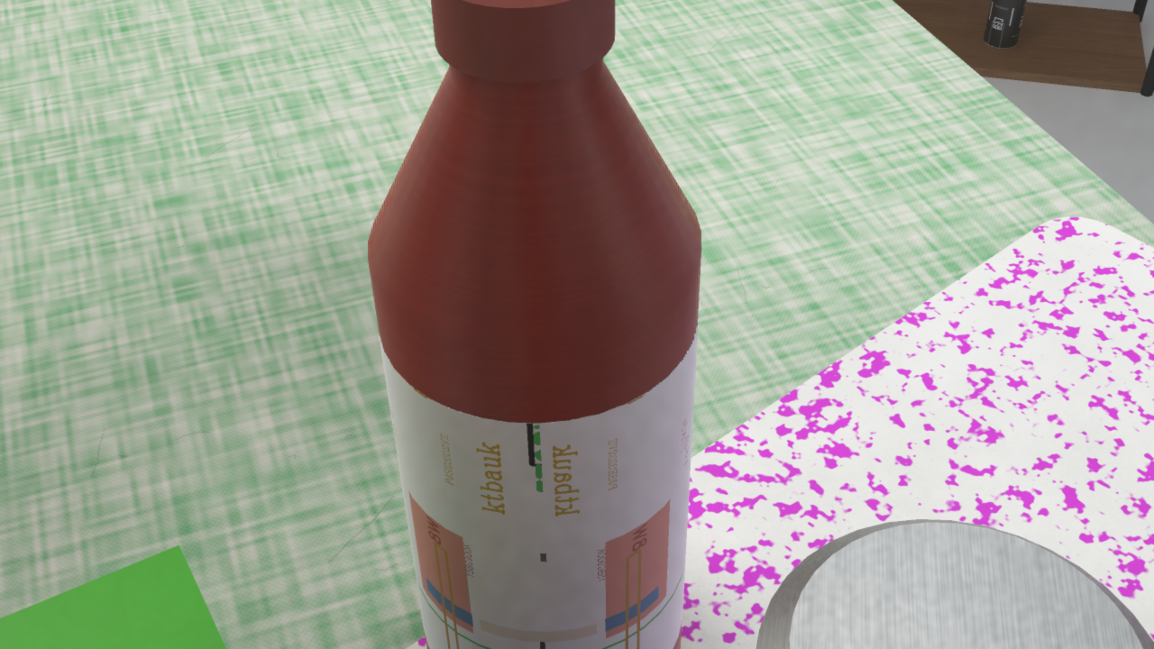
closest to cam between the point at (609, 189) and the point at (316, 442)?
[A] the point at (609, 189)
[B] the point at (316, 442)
[A]
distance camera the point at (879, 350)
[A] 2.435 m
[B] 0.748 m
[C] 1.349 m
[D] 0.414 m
[D]
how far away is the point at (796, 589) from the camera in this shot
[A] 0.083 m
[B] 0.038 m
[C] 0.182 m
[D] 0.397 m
[C]
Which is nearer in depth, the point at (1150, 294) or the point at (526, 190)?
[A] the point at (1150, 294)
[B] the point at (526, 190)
[B]
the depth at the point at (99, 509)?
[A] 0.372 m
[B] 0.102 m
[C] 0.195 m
[A]
